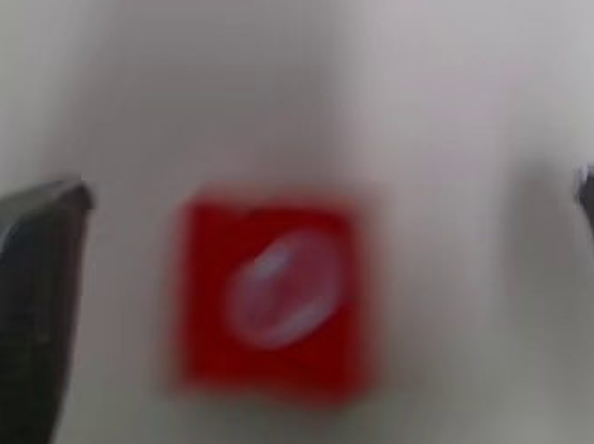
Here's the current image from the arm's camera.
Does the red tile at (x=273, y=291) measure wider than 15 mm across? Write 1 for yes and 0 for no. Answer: 1
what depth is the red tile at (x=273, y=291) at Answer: About 4.2 in
